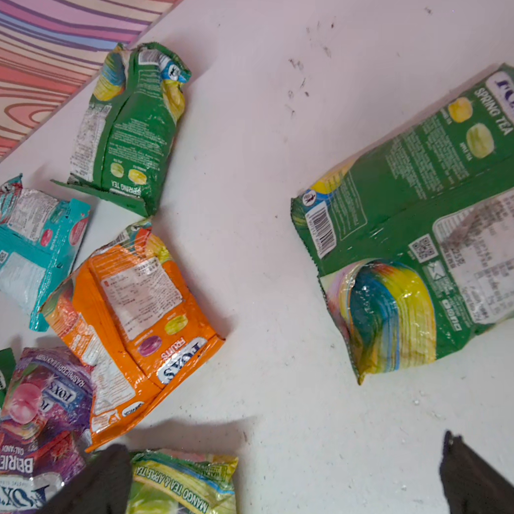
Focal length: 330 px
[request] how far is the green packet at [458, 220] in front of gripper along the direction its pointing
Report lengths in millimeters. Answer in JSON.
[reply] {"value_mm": 105}
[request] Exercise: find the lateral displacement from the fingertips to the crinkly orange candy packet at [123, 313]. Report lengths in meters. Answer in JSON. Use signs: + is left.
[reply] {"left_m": 0.13}
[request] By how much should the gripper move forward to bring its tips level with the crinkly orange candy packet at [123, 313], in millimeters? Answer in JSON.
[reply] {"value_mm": 159}
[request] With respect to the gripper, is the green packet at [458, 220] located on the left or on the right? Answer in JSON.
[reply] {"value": "right"}
